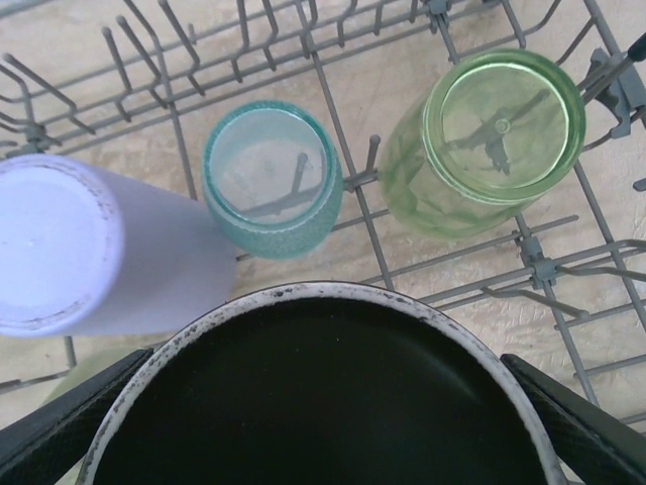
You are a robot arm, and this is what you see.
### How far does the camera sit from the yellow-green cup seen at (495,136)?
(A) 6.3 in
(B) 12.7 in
A

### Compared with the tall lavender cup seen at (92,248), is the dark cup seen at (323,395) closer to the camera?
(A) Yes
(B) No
A

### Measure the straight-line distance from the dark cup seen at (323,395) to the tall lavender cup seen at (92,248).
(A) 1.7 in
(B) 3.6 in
B

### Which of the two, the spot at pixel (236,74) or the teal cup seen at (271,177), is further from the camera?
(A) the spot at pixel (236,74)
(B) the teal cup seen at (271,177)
A

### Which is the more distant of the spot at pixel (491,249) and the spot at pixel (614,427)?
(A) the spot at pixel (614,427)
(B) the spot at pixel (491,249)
B

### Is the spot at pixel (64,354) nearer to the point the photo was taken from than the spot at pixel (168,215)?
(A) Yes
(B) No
B

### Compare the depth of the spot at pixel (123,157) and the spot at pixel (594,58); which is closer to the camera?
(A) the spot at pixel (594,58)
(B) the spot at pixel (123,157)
A

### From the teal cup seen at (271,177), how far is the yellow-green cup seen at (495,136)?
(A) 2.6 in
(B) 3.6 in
B

